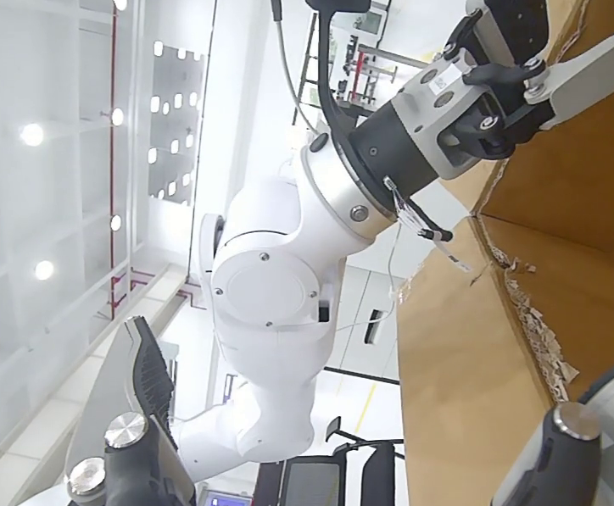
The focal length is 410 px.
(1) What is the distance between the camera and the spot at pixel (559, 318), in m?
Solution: Estimated at 0.275 m.
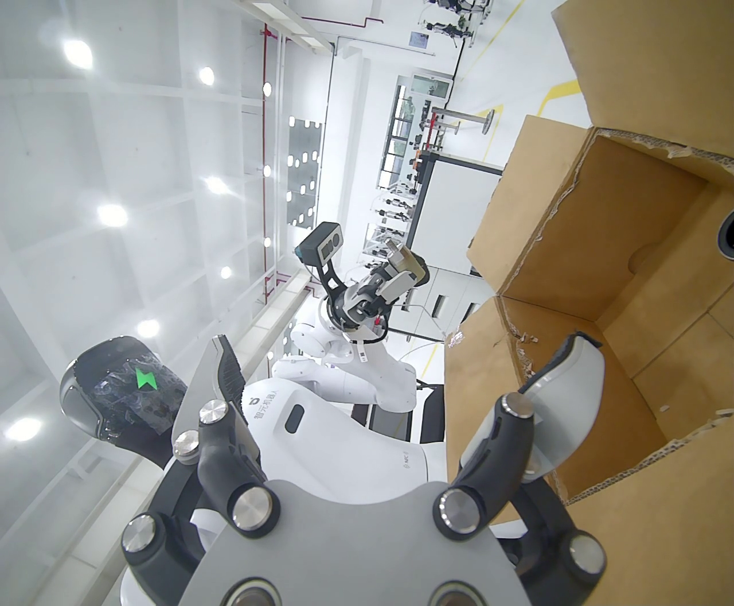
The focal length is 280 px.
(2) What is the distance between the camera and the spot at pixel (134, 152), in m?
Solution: Estimated at 3.127 m.
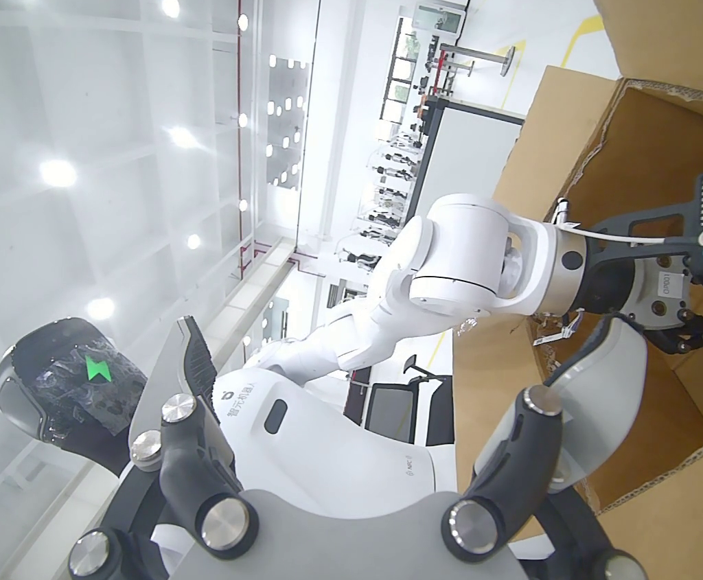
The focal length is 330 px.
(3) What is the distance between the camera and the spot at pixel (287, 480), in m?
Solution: Estimated at 0.441 m.
